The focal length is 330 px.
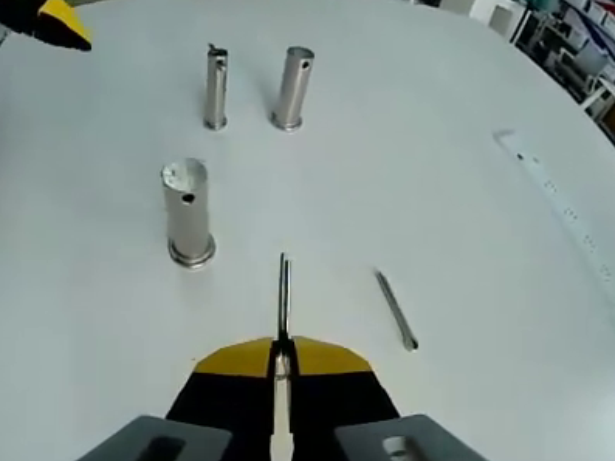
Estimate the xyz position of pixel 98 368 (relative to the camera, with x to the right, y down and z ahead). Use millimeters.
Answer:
(-101, 74, 130)

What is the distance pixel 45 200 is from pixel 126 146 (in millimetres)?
73

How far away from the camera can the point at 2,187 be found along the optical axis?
0.159 m

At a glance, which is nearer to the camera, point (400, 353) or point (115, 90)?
point (400, 353)

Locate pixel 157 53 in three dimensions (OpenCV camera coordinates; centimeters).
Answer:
(-15.5, -18.5, 28.0)

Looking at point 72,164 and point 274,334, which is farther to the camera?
point 72,164

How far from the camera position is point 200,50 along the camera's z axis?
296mm

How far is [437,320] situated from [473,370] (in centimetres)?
4.4

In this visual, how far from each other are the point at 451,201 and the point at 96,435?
0.946 feet

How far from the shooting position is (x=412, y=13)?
56.3 cm

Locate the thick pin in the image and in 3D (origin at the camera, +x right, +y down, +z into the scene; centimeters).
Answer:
[186, 212], at (-5.3, -0.7, 13.7)

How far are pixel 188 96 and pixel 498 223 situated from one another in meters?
0.293

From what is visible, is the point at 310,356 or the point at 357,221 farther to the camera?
the point at 357,221

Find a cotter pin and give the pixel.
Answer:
[282,299]

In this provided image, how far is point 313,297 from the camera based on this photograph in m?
0.183

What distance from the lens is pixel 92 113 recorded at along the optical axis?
21.5cm

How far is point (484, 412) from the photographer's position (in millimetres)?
164

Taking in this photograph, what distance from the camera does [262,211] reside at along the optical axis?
0.206 metres

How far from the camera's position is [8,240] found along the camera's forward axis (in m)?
0.144
